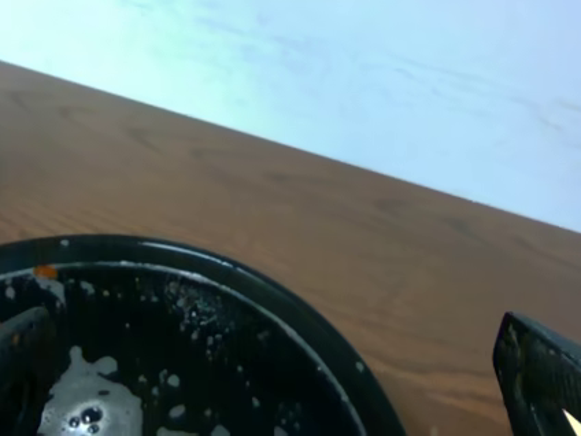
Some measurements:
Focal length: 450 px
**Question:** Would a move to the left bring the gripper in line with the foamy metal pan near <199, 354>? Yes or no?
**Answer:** yes

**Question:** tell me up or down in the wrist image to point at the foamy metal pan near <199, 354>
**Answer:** down

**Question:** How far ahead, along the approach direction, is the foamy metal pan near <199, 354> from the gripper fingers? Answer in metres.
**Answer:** 0.150 m

